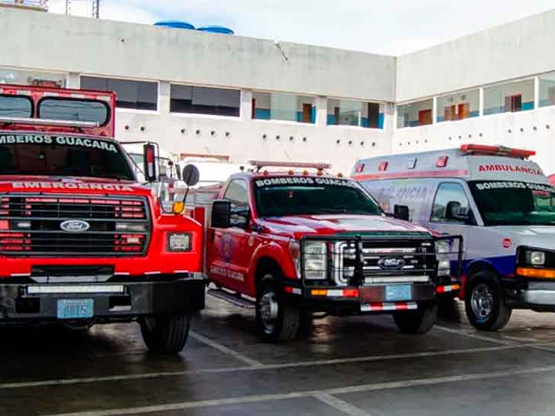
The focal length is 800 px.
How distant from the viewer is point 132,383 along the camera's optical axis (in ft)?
23.0

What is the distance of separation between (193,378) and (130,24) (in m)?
23.2

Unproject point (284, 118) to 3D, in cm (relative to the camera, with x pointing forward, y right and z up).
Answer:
(3136, 27, 354)

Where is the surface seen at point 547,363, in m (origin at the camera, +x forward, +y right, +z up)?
(8.36, 2.83, -1.63)

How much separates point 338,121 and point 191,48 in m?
6.79

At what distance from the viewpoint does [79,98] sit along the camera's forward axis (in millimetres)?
11207

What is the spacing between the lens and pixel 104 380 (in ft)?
23.4

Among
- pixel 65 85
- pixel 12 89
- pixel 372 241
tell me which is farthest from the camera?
pixel 65 85

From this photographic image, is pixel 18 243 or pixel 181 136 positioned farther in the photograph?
pixel 181 136

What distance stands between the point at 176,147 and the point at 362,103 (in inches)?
323

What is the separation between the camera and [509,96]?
2745 centimetres

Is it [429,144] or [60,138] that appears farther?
[429,144]

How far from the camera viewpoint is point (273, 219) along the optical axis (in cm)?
960

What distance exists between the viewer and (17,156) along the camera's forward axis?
8613mm

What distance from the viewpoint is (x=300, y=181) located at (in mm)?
10438

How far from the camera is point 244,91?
3055 centimetres

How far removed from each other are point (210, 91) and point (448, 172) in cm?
1917

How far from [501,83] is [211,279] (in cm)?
1915

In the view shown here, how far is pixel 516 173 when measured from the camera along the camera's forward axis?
1192 centimetres

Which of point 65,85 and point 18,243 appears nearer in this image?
point 18,243

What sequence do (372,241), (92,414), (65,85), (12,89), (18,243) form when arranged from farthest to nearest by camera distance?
(65,85)
(12,89)
(372,241)
(18,243)
(92,414)

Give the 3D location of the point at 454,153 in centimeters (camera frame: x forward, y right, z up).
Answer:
(1207, 269, 82)

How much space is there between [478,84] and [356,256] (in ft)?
70.0
